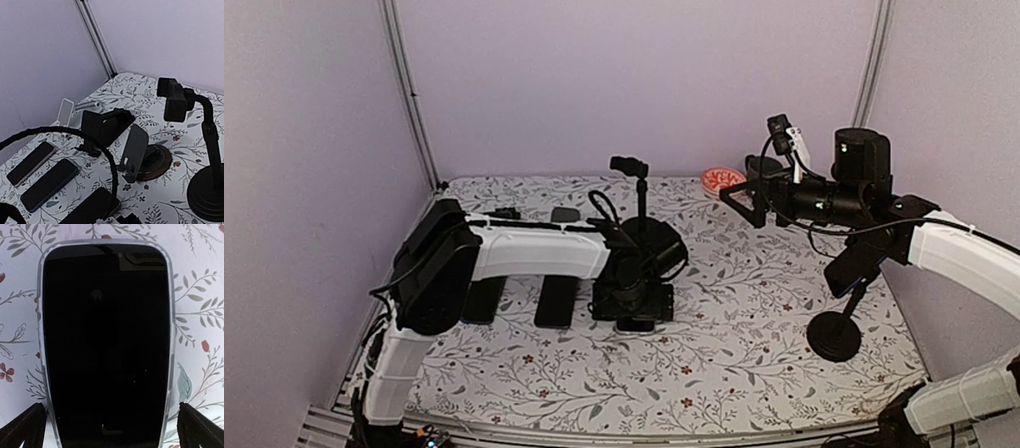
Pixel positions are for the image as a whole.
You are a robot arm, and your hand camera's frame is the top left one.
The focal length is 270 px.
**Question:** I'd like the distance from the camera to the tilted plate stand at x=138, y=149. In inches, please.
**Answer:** 19.6

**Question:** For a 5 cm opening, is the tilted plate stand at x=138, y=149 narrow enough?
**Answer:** no

